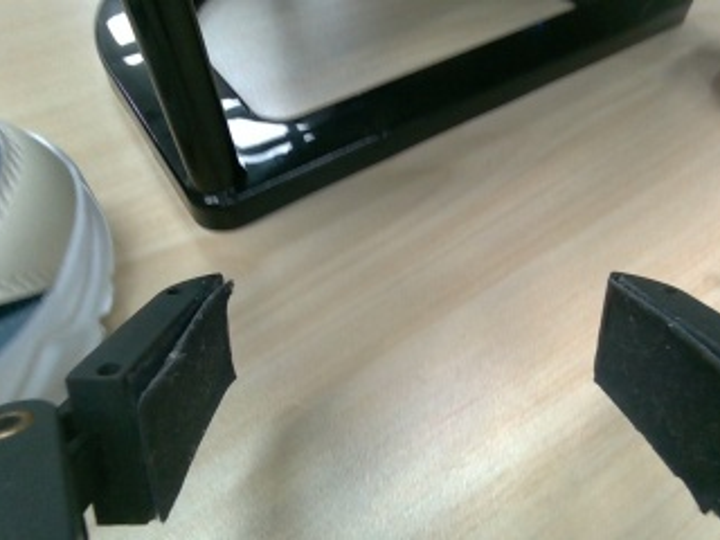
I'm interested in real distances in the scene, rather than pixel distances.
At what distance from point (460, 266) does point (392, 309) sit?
28 mm

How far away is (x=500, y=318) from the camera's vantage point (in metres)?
0.147

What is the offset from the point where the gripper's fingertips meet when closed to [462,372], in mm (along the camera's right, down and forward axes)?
(17, 21, 23)

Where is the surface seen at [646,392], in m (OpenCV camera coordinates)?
(0.047, 0.020, 0.078)

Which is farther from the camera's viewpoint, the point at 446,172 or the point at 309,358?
the point at 446,172

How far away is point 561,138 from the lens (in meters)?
0.194

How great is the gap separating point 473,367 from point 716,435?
75mm

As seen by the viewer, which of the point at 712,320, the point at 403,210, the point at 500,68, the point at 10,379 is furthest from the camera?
the point at 500,68

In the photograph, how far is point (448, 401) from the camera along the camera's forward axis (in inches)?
5.18

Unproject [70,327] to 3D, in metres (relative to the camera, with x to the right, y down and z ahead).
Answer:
(-0.076, 0.015, 0.129)

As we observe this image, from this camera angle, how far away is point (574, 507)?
0.380ft

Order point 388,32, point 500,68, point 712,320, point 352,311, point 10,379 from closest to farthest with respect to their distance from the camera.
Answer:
point 712,320 < point 10,379 < point 352,311 < point 500,68 < point 388,32

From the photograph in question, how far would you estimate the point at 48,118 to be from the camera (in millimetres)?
204

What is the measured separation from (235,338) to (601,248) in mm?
122

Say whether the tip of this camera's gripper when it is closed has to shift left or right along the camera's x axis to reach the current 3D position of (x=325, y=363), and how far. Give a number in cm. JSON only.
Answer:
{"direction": "left", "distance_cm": 2.1}

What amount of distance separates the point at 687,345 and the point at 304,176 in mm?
127

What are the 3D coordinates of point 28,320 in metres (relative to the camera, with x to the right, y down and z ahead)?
(-0.080, 0.012, 0.118)

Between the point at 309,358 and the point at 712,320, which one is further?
the point at 309,358

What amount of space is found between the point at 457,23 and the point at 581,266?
151 millimetres

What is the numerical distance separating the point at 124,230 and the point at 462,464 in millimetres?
131

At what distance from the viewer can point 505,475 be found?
12.0 cm

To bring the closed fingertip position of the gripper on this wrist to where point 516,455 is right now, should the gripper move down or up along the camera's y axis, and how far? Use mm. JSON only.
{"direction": "down", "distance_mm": 40}

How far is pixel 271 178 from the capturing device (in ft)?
0.538

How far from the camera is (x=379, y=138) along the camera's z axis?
0.179m

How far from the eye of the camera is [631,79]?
0.715 feet

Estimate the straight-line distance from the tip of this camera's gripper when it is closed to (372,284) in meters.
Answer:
0.041

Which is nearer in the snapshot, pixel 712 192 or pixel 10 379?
pixel 10 379
